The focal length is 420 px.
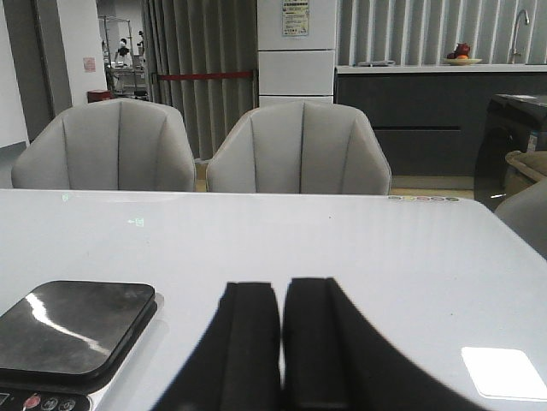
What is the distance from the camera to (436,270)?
0.579 m

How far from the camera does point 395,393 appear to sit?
0.236 feet

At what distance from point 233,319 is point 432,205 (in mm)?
786

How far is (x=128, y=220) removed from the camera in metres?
0.764

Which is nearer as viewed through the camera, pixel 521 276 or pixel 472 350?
pixel 472 350

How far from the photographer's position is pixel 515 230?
74.8 centimetres

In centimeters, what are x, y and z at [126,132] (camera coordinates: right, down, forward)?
(-41.6, -18.2, 122.0)

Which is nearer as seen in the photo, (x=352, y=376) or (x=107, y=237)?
(x=352, y=376)

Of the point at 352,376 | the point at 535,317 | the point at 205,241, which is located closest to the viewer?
the point at 352,376

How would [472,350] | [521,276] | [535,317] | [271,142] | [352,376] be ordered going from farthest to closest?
[271,142]
[521,276]
[535,317]
[472,350]
[352,376]

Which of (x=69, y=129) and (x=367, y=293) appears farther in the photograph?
(x=69, y=129)

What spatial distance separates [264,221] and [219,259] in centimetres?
15.9

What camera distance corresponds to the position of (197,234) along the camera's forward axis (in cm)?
70.1

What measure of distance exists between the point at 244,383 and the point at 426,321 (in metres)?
0.442

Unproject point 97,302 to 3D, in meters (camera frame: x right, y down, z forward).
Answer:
(-0.181, 0.111, 0.441)

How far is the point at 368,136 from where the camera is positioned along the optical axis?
1.080 metres

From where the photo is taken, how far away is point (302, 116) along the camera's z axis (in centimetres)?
119.0

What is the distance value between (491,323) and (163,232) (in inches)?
19.46

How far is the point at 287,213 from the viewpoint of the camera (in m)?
0.788

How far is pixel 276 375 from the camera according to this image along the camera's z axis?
8.5 cm

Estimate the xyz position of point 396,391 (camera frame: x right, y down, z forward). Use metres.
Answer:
(0.021, 0.033, 0.073)

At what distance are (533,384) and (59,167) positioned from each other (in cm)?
117.1

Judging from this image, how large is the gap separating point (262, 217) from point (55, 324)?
420 millimetres
